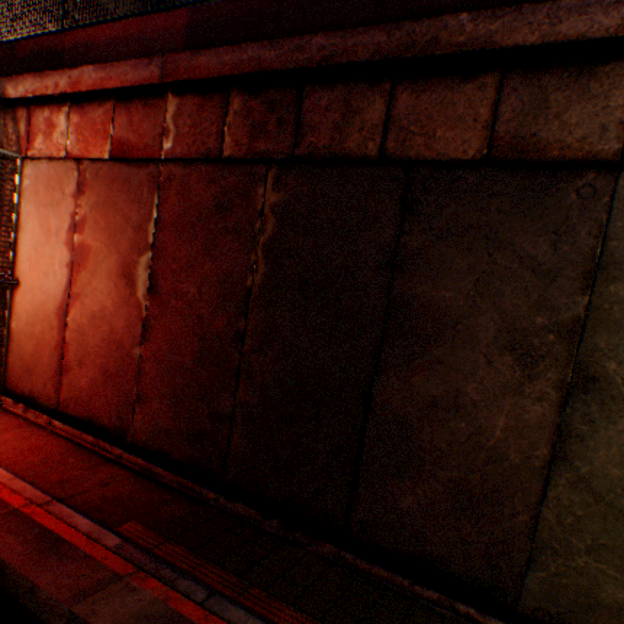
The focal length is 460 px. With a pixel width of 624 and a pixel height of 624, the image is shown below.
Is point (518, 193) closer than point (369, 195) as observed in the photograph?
Yes

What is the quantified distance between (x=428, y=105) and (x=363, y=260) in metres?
1.83

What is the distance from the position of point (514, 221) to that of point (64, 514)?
20.7 feet

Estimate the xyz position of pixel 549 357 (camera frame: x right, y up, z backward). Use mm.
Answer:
(2403, -473, -4724)

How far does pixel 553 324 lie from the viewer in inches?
186

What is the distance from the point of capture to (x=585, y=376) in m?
4.57

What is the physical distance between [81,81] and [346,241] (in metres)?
5.66

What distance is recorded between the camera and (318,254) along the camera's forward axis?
19.8 ft

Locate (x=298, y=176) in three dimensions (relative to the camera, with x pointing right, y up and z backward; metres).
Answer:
(-0.18, 1.75, -6.19)

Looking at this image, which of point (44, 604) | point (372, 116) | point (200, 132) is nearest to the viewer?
point (44, 604)

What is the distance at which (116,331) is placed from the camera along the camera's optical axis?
783 cm

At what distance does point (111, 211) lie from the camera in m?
7.95

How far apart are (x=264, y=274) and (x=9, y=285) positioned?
5.96 meters

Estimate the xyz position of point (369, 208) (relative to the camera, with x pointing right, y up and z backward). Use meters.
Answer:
(0.69, 1.24, -5.72)

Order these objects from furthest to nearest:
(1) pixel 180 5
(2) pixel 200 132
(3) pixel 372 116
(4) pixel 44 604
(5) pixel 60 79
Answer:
1. (5) pixel 60 79
2. (1) pixel 180 5
3. (2) pixel 200 132
4. (3) pixel 372 116
5. (4) pixel 44 604

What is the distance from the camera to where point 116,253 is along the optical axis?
7.87 metres

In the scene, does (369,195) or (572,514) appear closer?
(572,514)

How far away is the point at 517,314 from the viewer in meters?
4.88

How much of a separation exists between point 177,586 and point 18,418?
5.85 metres

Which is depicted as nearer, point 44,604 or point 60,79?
point 44,604

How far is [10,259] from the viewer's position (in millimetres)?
9178

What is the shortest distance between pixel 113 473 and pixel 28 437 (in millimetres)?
2052

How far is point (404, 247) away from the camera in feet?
18.0
